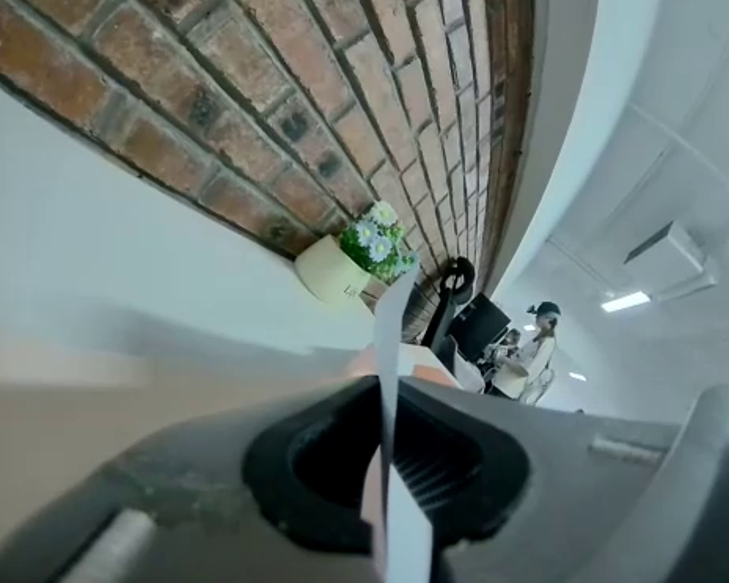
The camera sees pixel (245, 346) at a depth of 6.6 inches.
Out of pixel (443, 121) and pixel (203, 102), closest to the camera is pixel (203, 102).
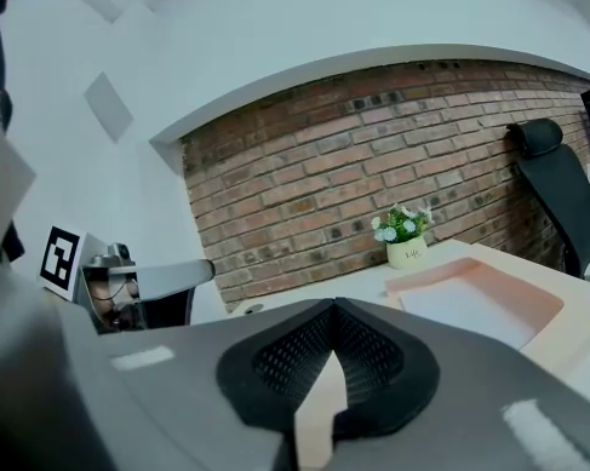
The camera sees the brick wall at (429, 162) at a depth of 19.0 inches.
